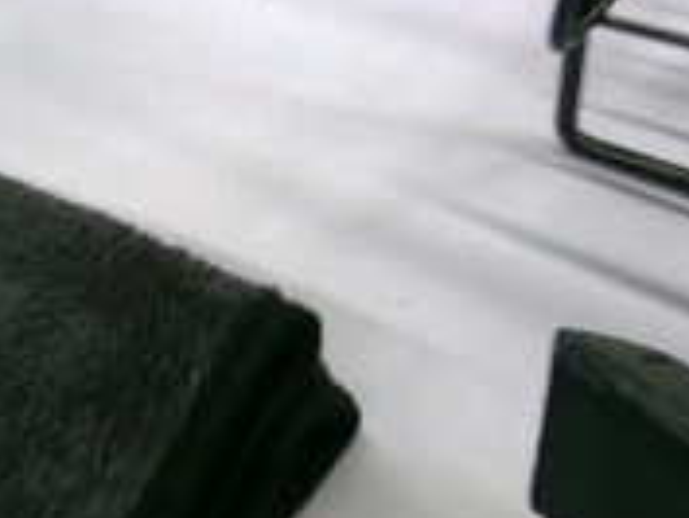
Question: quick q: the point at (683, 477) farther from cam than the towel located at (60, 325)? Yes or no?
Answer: No.

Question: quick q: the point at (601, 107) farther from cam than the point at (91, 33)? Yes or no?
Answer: No.

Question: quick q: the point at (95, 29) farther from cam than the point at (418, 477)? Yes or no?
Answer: Yes.

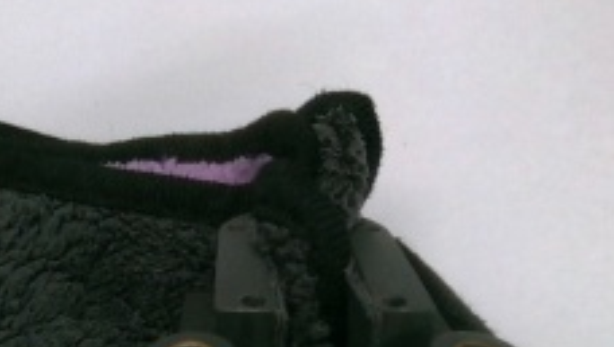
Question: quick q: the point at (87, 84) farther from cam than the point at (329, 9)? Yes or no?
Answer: No.

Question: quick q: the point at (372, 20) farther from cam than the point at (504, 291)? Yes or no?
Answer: Yes.

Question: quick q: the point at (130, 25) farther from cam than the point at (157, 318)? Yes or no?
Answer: Yes.

